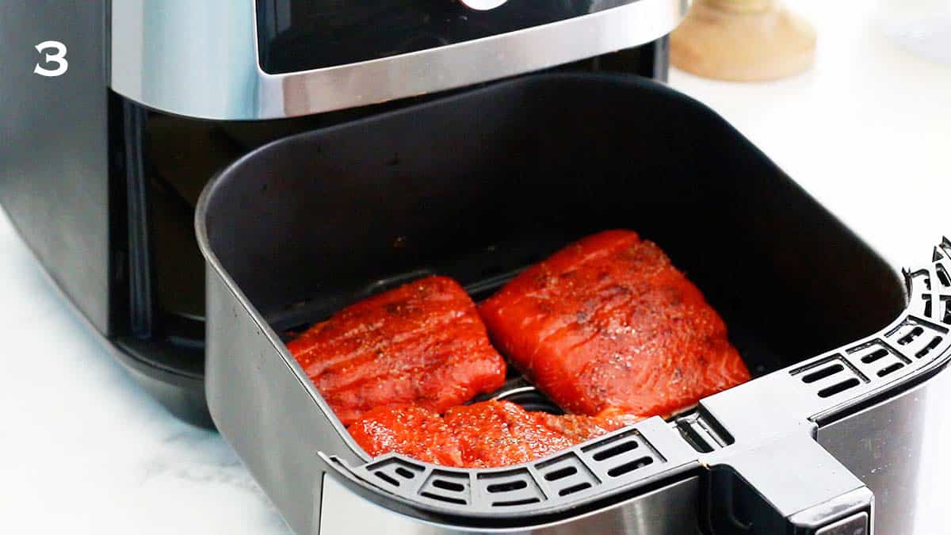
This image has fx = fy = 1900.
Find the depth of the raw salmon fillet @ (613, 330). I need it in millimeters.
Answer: The camera is 798 mm from the raw salmon fillet @ (613, 330).
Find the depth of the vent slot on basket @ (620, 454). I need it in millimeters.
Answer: The camera is 571 mm from the vent slot on basket @ (620, 454).
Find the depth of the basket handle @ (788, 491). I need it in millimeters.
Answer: The camera is 555 mm from the basket handle @ (788, 491).
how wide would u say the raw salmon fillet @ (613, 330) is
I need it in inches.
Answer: I'd say 3.0 in.
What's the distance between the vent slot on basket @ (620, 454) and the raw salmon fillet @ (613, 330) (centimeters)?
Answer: roughly 23.0 cm
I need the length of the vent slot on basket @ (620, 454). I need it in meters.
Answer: Maybe 0.020 m.
